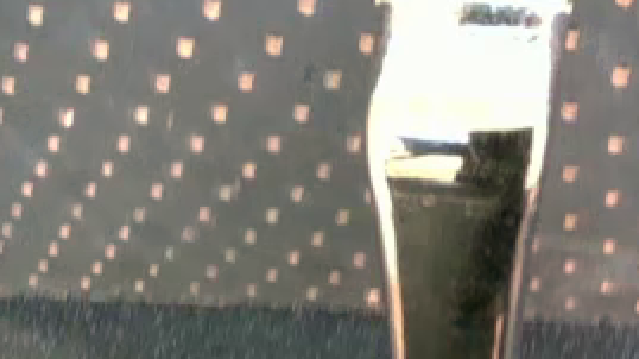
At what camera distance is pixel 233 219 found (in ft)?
0.950

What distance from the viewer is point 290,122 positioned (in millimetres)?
239

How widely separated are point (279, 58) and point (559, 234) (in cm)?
11.1

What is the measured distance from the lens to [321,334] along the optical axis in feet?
1.059

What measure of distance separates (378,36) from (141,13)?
0.064m

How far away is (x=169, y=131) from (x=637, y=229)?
155 millimetres

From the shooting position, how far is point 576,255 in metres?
0.260

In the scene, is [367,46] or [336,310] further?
[336,310]

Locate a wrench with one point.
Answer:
[459,146]

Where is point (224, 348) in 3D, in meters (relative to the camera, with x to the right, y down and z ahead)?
(-0.039, 0.072, 0.332)

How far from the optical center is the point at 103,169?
282 mm

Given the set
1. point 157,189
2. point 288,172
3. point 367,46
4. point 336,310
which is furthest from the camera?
point 336,310

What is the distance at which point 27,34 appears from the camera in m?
0.234

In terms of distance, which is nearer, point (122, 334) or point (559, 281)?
point (559, 281)

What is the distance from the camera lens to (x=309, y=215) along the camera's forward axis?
27.6 centimetres

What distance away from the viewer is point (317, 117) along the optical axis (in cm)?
23.4

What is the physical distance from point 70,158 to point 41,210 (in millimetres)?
43

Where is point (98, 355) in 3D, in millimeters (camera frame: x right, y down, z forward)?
(-94, 77, 348)
